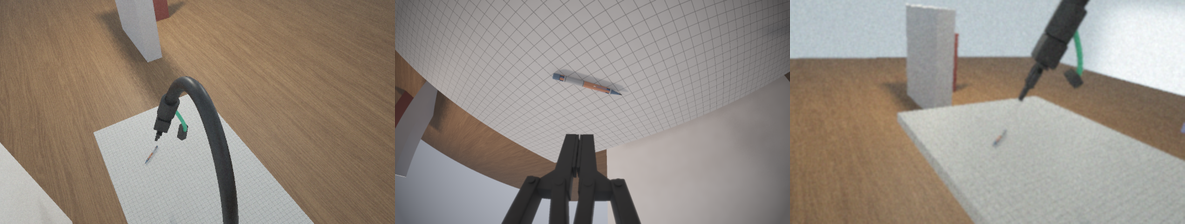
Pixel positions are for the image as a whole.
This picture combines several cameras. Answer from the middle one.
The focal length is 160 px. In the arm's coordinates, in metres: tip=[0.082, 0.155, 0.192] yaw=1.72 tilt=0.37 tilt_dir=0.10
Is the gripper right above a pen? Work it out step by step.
Pen: pixel (584, 84)
Going straight down, the gripper lands at: (586, 59)
Gap right in the picture ≈ -0.004 m
Gap up in the picture ≈ -0.034 m
Picture right, in the arm's axes = (cos(yaw), sin(yaw)) = (cos(1.72), sin(1.72)) = (-0.149, 0.989)
Picture up, in the arm's axes = (-sin(yaw), cos(yaw)) = (-0.989, -0.149)
Move = gap right × picture right + gap up × picture up = -0.004 × (-0.149, 0.989) + (-0.034) × (-0.989, -0.149) = (0.034, 0.001) m
New position = tip + move = (0.082, 0.155) + (0.034, 0.001) = (0.116, 0.156) m
Length of the move = √(0.034² + 0.001²) = 0.034 m
Lined up (within 0.02 m)? 0.034 ≥ 0.02, so no
